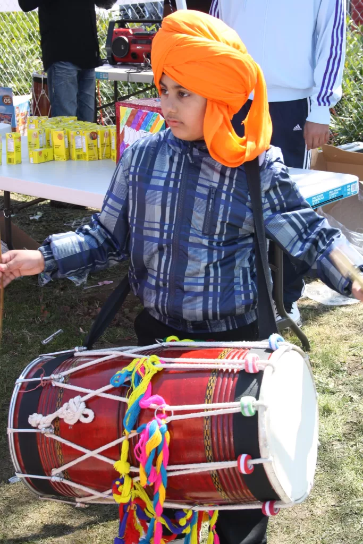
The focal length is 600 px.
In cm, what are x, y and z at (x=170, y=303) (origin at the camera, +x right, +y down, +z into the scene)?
(-3, 9, 166)

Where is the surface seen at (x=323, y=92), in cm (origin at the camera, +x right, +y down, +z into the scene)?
(70, -89, 294)

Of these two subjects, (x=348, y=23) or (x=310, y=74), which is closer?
(x=310, y=74)

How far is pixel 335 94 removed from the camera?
2.95m

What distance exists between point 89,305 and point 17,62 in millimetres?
6660

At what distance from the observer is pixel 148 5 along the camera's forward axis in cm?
795

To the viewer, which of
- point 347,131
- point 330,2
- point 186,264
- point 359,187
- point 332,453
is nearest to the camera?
point 186,264

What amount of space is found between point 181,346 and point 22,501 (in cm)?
111

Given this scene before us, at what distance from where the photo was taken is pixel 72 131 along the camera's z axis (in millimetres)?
3395

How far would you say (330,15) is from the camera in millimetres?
2914

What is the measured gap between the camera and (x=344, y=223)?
4219 mm

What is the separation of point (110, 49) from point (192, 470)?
4215mm

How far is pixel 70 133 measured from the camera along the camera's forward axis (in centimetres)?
343

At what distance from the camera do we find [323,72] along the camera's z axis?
2914 mm

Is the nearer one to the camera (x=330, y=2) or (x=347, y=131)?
(x=330, y=2)

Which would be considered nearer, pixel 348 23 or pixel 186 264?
pixel 186 264

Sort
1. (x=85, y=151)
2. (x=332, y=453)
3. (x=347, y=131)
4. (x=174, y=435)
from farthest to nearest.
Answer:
(x=347, y=131), (x=85, y=151), (x=332, y=453), (x=174, y=435)

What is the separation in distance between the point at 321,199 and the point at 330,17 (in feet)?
3.20

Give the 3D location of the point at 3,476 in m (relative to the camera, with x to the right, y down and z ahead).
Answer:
(-0.70, 0.80, 2.33)

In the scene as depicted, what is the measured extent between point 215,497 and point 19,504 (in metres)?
1.08

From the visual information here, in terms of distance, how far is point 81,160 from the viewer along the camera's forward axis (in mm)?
3439

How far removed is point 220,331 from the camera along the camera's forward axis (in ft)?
5.65

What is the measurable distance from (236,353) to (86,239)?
1.81ft
